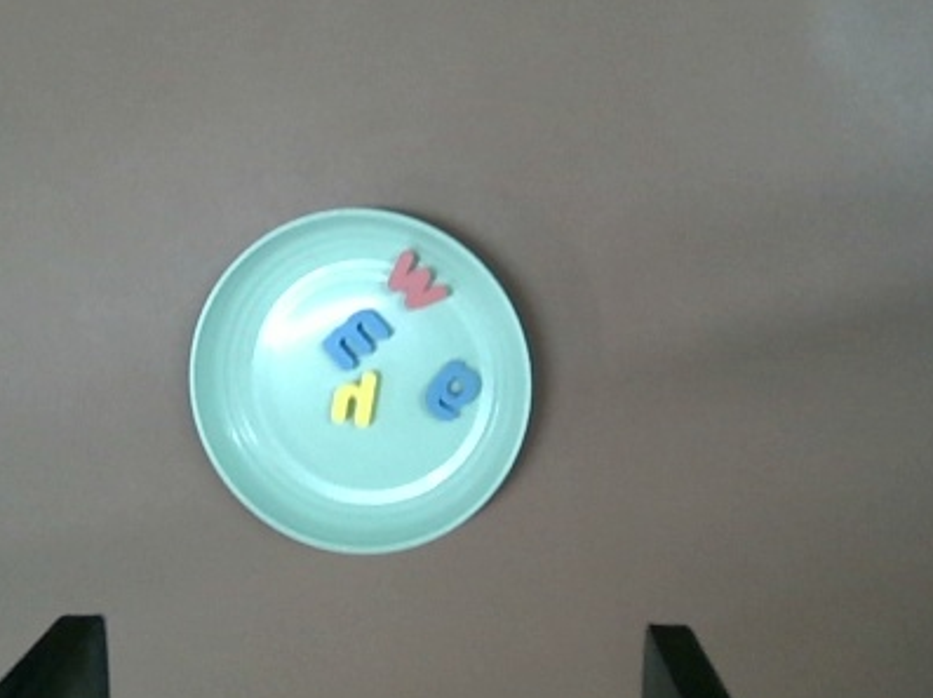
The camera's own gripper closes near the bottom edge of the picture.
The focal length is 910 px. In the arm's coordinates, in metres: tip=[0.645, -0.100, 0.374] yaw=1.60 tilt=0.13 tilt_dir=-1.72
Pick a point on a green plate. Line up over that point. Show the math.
Green plate: at (346, 468)
Spot straight below the gripper: (498, 390)
Gap right in the image ≈ -0.093 m
Gap up in the image ≈ -0.049 m
Image right, in the arm's axes = (cos(yaw), sin(yaw)) = (cos(1.60), sin(1.60)) = (-0.029, 1.000)
Image up, in the arm's axes = (-sin(yaw), cos(yaw)) = (-1.000, -0.029)
Move = gap right · image right + gap up · image up = -0.093 · (-0.029, 1.000) + (-0.049) · (-1.000, -0.029) = (0.052, -0.092) m
Goal = tip + move = (0.645, -0.100) + (0.052, -0.092) = (0.697, -0.192) m
Length of the move = √(0.052² + (-0.092)²) = 0.106 m
Already lined up (within 0.02 m)? 0.106 ≥ 0.02, so no
